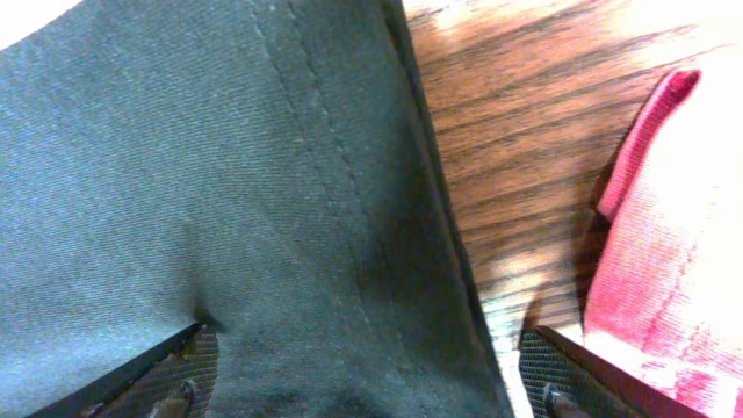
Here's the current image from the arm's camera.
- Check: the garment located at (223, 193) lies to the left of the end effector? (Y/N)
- Y.
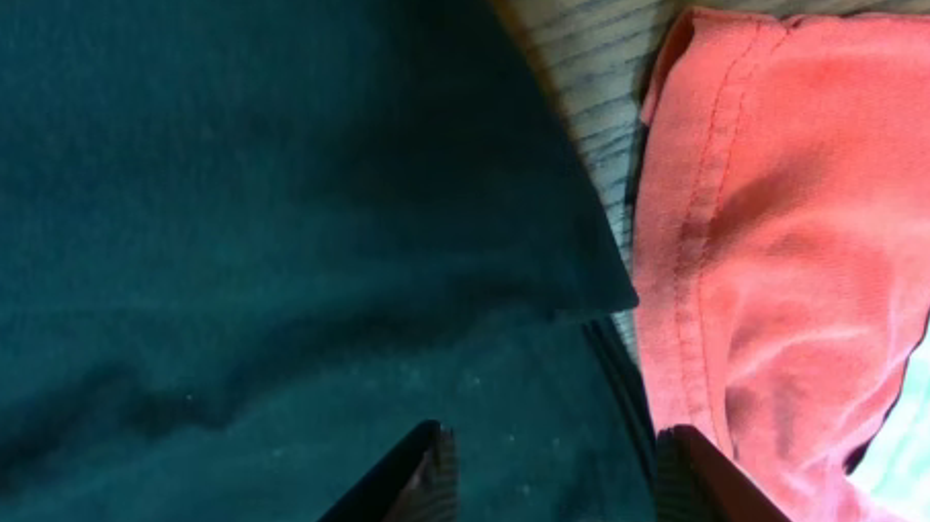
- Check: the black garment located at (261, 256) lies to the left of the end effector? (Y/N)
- Y.
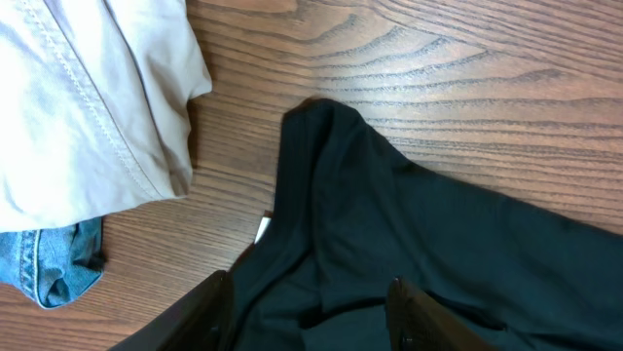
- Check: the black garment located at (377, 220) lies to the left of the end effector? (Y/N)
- N.
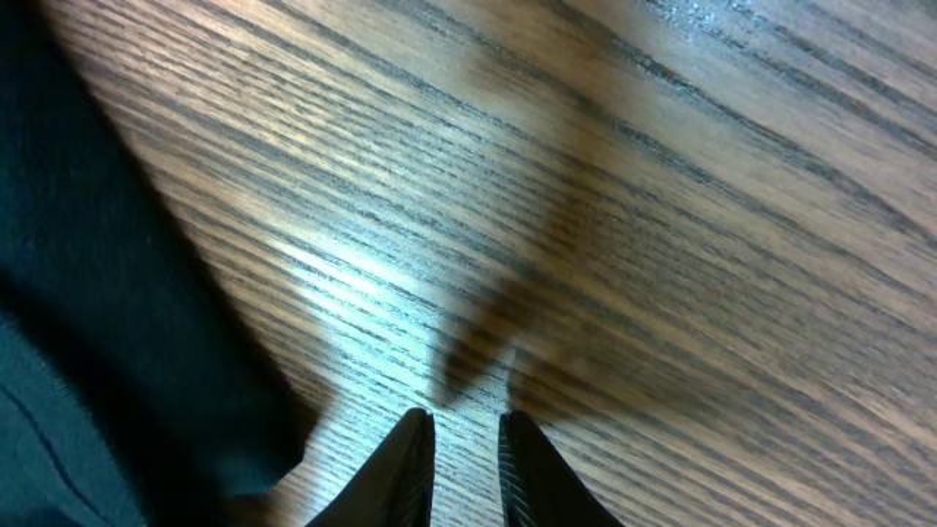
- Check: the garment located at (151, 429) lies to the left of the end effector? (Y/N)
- Y.
